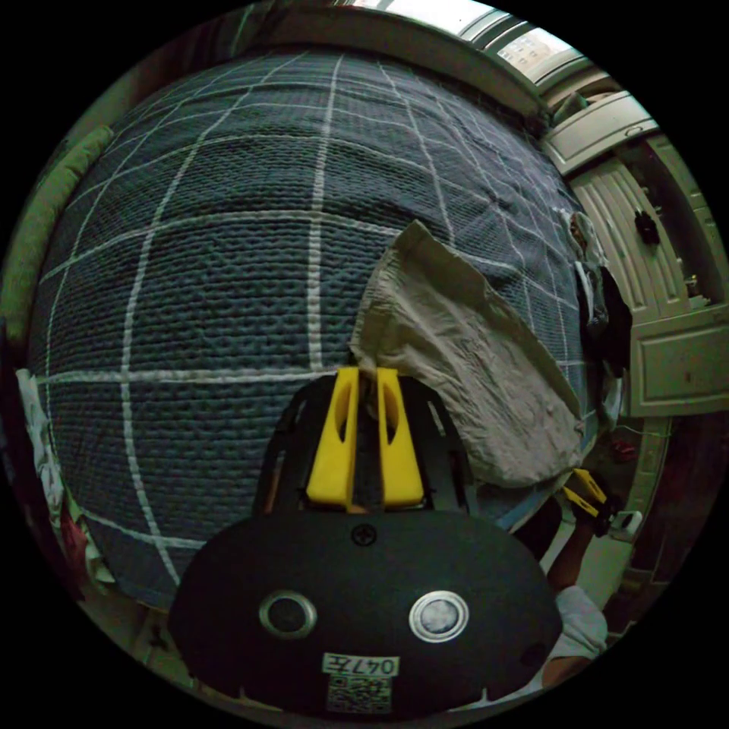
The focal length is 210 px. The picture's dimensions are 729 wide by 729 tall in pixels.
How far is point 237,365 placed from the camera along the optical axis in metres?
0.174

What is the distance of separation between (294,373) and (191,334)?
4.33 inches

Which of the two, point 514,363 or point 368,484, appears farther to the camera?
point 514,363

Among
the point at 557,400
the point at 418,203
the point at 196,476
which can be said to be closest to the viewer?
the point at 196,476

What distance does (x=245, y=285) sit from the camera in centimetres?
18.0

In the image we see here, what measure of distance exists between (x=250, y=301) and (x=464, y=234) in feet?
1.146

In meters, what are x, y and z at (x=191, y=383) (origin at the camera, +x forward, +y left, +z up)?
(0.158, 0.163, -0.012)

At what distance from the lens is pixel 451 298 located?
265mm

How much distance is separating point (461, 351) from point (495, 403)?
0.103 m

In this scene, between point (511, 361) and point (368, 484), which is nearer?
point (368, 484)

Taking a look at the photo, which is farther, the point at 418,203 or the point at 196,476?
the point at 418,203

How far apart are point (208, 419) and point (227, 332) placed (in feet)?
0.272

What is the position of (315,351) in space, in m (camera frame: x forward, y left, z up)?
(0.201, 0.050, 0.018)

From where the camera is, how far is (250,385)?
0.177 m

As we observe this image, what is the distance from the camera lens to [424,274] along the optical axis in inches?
10.20

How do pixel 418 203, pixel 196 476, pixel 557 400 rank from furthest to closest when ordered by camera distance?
pixel 557 400
pixel 418 203
pixel 196 476

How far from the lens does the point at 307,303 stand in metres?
0.200

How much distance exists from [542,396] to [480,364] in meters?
0.183

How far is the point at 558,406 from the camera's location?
34.9 centimetres

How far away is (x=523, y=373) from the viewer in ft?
1.020

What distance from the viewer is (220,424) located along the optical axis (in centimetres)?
16.4

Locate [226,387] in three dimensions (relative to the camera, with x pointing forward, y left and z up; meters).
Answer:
(0.169, 0.128, -0.016)

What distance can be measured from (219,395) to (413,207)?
35.0cm
